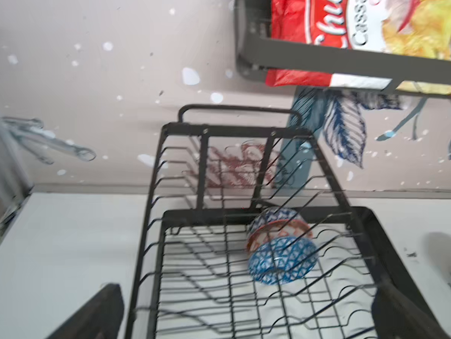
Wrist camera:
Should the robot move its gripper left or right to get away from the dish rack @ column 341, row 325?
Left.
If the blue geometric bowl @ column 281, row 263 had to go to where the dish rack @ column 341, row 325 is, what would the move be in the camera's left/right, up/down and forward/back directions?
3.7 inches to the right, then 3.5 inches down, then 0.1 inches back.
